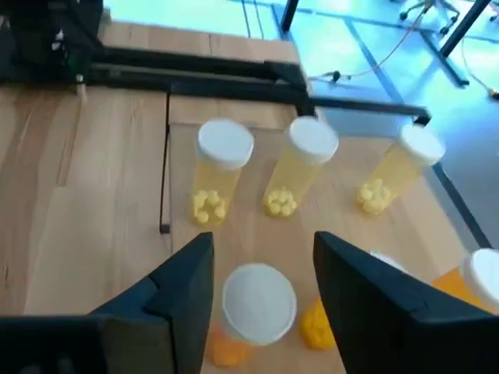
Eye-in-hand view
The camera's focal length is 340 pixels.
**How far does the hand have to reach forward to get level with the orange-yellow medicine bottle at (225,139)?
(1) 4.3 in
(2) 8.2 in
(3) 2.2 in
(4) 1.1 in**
3

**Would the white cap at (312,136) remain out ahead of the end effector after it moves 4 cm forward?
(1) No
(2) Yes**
2

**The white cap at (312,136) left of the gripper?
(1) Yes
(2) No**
2

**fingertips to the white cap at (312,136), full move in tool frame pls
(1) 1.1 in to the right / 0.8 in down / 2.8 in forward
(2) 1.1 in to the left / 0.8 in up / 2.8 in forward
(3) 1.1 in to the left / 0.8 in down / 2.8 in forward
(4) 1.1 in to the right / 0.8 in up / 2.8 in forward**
4

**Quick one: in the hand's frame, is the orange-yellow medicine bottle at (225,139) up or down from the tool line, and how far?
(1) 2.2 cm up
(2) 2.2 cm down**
1

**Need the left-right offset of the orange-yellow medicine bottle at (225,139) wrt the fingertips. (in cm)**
1.7 cm to the left

